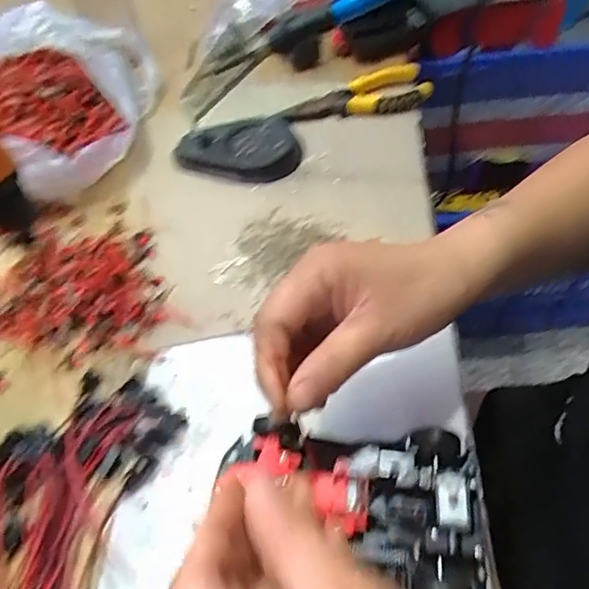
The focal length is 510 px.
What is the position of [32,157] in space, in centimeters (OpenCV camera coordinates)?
(-21.2, -11.0, 40.8)

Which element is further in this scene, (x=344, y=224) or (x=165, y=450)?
(x=344, y=224)

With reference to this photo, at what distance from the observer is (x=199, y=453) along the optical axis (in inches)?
12.61

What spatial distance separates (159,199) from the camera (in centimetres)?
45.0

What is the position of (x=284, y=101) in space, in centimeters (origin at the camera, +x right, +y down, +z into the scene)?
(-1.2, -22.0, 57.7)

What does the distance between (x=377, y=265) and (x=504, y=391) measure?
1.001 ft

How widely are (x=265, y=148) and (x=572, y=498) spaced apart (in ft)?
1.184

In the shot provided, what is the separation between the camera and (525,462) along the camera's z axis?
35.7 cm

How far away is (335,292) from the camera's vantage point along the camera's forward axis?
237mm

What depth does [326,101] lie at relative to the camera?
0.498m

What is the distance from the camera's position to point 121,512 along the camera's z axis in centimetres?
29.8

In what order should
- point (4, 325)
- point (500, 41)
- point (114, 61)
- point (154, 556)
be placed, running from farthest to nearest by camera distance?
point (500, 41)
point (114, 61)
point (4, 325)
point (154, 556)

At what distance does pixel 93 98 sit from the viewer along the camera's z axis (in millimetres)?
475

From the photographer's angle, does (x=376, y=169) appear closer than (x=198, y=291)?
No

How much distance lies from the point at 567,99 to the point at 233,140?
3.389ft

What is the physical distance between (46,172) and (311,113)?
0.248m

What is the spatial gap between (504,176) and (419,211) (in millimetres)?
1000

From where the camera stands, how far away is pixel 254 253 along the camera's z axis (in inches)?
15.92

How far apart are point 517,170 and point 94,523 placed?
50.84 inches

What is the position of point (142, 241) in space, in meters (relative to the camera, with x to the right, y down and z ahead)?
(-0.124, -0.043, 0.414)

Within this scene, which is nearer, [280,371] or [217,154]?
[280,371]

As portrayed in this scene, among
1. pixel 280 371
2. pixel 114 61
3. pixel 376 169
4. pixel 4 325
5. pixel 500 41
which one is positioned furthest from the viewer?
pixel 500 41

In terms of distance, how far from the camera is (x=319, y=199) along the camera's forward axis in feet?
1.420
